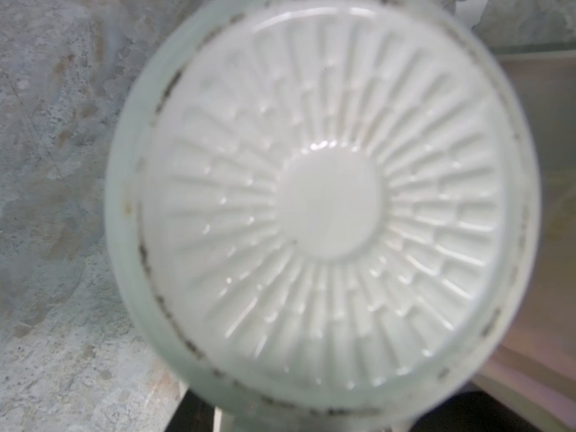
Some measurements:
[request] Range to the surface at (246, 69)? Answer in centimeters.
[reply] ~5.6 cm.
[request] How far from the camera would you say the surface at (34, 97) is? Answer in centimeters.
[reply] ~12.3 cm.
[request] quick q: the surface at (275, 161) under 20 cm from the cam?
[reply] Yes.
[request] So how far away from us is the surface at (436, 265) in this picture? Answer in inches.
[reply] ~2.7 in.
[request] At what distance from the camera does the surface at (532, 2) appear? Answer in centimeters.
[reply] ~17.4 cm.
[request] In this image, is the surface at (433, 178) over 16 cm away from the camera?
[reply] No.
